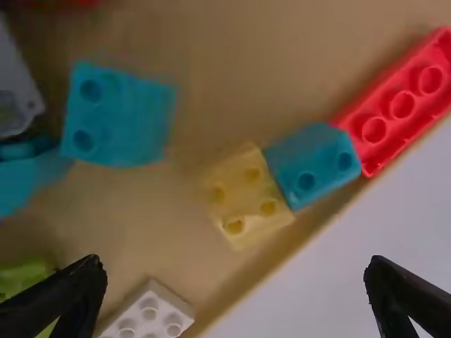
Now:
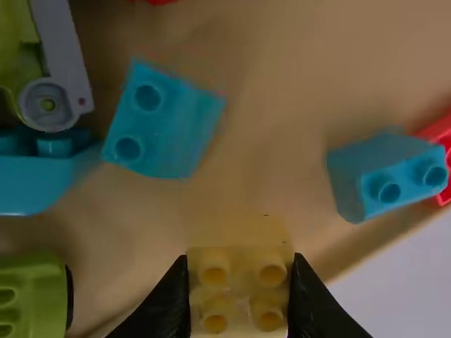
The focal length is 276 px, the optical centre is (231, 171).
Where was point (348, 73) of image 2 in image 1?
[288, 41]
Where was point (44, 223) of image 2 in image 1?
[29, 230]
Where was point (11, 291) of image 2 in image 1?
[3, 293]
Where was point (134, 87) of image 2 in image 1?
[77, 83]
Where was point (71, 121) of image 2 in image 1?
[25, 124]
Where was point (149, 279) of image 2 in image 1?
[139, 268]
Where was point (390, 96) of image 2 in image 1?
[332, 57]
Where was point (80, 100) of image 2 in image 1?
[29, 103]
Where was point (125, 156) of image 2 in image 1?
[82, 149]
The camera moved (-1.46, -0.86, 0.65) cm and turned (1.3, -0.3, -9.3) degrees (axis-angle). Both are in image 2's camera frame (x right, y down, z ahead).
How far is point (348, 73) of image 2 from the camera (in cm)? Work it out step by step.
Match in image 1: (288, 41)
Lens distortion: small
Corrected for the turn = (288, 41) rotated by (-1.3, 0.3, 9.3) degrees = (309, 59)
Parallax in x = 309 - 348 = -39 px
Pixels from centre = 309 - 231 = 78 px
Depth = (focal length · move right - pixels from centre · move ahead) / parallax = (276 · (-1.46) - 78 · 0.65) / (-39) = (-402.96 - 50.7) / (-39) = -453.66 / (-39) = 11.6 cm
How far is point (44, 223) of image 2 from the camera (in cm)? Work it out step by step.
Match in image 1: (29, 230)
Lens distortion: small
Corrected for the turn = (29, 230) rotated by (-1.3, 0.3, 9.3) degrees = (23, 203)
Parallax in x = 23 - 44 = -21 px
Pixels from centre = 23 - 231 = -208 px
Depth = (focal length · move right - pixels from centre · move ahead) / parallax = (276 · (-1.46) - (-208) · 0.65) / (-21) = (-402.96 - (-135.2)) / (-21) = -267.76 / (-21) = 12.8 cm
